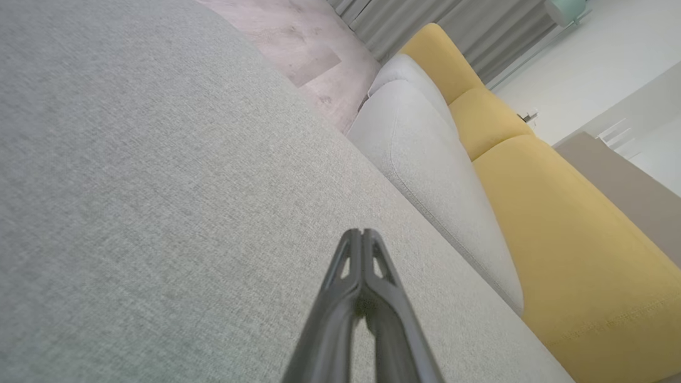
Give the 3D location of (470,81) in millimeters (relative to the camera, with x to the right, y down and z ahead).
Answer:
(1096, -928, 2585)

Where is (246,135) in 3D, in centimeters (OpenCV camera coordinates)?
(-7.1, -4.2, 24.0)

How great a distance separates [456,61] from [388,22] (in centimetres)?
108.3

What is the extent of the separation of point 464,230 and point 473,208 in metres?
0.140

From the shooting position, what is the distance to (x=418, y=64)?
2632 mm

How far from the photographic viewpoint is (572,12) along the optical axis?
2477 millimetres

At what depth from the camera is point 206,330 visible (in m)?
0.133

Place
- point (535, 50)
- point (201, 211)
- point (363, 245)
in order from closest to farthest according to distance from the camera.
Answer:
1. point (363, 245)
2. point (201, 211)
3. point (535, 50)

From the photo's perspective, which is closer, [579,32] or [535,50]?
[579,32]

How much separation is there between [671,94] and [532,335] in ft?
6.129

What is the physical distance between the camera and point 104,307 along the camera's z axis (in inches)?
4.52

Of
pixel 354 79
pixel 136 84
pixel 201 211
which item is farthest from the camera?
pixel 354 79

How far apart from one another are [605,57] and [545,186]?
62.84 inches

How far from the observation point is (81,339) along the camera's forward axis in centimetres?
10.5

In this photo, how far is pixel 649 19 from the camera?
186.6cm

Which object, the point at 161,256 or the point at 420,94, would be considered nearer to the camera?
the point at 161,256

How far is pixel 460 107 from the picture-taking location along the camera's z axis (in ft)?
7.769

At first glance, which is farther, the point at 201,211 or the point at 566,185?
the point at 566,185

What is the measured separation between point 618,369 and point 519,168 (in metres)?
0.836

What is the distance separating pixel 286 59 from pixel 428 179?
1.107 metres

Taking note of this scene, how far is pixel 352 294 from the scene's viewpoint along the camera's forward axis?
7.4 centimetres

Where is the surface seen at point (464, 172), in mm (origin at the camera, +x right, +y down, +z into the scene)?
(413, -65, 1004)

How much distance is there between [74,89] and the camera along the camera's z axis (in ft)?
0.546
